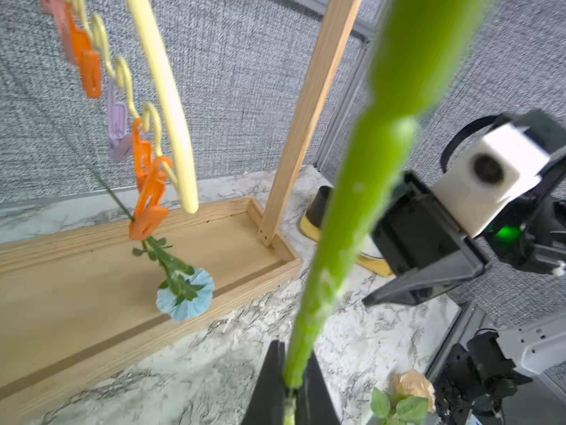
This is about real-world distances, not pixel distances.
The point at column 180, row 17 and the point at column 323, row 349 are 0.684 m apart.
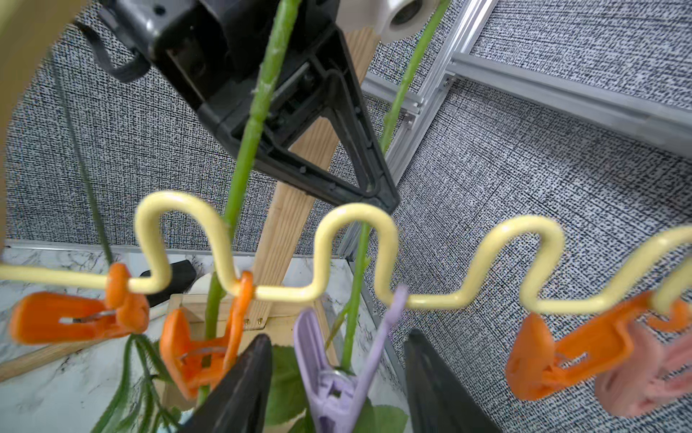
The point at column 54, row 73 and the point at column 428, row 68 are 0.573 m apart.
